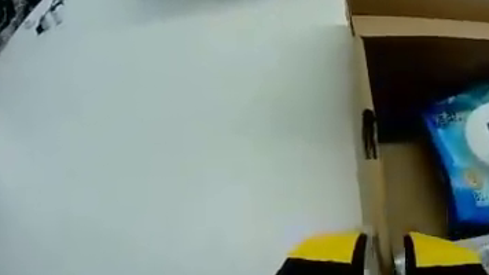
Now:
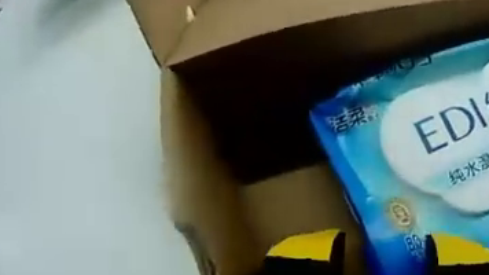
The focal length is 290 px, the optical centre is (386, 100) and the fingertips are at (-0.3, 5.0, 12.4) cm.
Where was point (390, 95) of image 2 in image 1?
[473, 105]
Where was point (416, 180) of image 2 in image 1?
[485, 158]
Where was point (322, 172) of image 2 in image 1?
[421, 148]
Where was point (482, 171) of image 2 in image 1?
out of view
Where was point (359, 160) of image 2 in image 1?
[450, 141]
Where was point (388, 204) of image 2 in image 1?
[465, 170]
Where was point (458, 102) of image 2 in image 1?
out of view
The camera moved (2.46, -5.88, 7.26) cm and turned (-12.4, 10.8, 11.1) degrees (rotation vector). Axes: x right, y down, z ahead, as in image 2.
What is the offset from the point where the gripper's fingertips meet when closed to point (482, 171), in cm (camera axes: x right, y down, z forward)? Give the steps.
Match in image 1: out of view, so can't triangulate
Depth ≈ 13.7 cm
Right of the camera ≈ 4.8 cm
Down from the camera ≈ 3.5 cm
From the fingertips = (right, down, depth) − fingertips = (4.8, 3.5, 13.7) − (-0.3, 5.0, 12.4) = (5.1, -1.5, 1.3) cm
Would the fingertips close on that exact spot? no
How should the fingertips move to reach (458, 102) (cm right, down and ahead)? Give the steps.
Match in image 1: out of view, so can't triangulate
Depth ≈ 15.0 cm
Right of the camera = (x − centre x) × depth ÷ focal length = (458 − 386) × 15.0 ÷ 290 = 3.7 cm
Down from the camera = (y − centre y) × depth ÷ focal length = (102 − 100) × 15.0 ÷ 290 = 0.1 cm
From the fingertips = (right, down, depth) − fingertips = (3.7, 0.1, 15.0) − (-0.3, 5.0, 12.4) = (4.0, -4.9, 2.6) cm
Would the fingertips close on that exact spot? no
